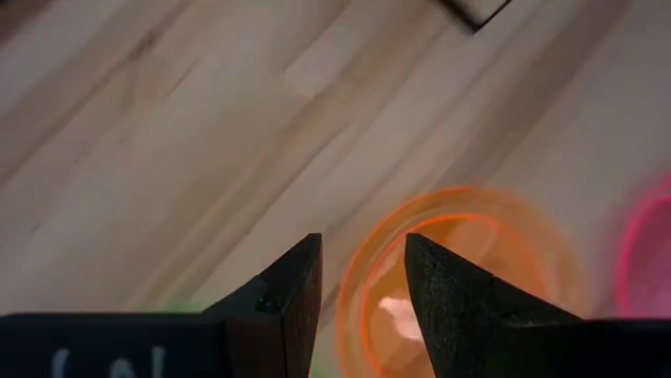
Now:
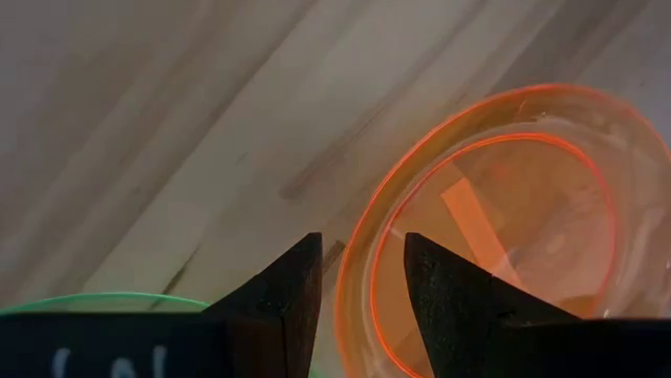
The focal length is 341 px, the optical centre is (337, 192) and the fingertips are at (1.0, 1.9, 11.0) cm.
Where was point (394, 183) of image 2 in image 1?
[373, 242]
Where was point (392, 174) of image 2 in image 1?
[372, 239]
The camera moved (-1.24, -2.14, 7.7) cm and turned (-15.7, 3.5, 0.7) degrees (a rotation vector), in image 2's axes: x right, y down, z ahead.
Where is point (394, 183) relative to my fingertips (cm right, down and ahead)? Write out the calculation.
Match in image 1: (373, 242)
Lens distortion: small
Without the rotation = (373, 242) rotated by (15.7, -3.5, -0.7) degrees = (352, 148)
Disparity in x = 352 − 394 = -42 px
Pixels from centre = 352 − 337 = 15 px
Depth = (focal length × move right − pixels from centre × move ahead) ÷ disparity = (341 × (-1.24) − 15 × 7.7) ÷ (-42) = (-422.84 − 115.5) ÷ (-42) = -538.34 ÷ (-42) = 12.8 cm
Right of the camera = (x − centre x) × depth ÷ focal length = (394 − 337) × 12.8 ÷ 341 = 2.1 cm
Down from the camera = (y − centre y) × depth ÷ focal length = (183 − 192) × 12.8 ÷ 341 = -0.3 cm
Offset = (right, down, depth) − fingertips = (2.1, -0.3, 12.8) − (1.0, 1.9, 11.0) = (1.1, -2.2, 1.8) cm
Would closing now pinch that exact spot? no
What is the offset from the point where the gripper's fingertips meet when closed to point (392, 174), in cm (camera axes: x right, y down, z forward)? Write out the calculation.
Match in image 1: (372, 239)
Lens distortion: small
Without the rotation = (372, 239) rotated by (15.7, -3.5, -0.7) degrees = (351, 145)
Disparity in x = 351 − 392 = -41 px
Pixels from centre = 351 − 337 = 14 px
Depth = (focal length × move right − pixels from centre × move ahead) ÷ disparity = (341 × (-1.24) − 14 × 7.7) ÷ (-41) = (-422.84 − 107.8) ÷ (-41) = -530.64 ÷ (-41) = 12.9 cm
Right of the camera = (x − centre x) × depth ÷ focal length = (392 − 337) × 12.9 ÷ 341 = 2.1 cm
Down from the camera = (y − centre y) × depth ÷ focal length = (174 − 192) × 12.9 ÷ 341 = -0.7 cm
Offset = (right, down, depth) − fingertips = (2.1, -0.7, 12.9) − (1.0, 1.9, 11.0) = (1.1, -2.6, 1.9) cm
Would closing now pinch that exact spot? no
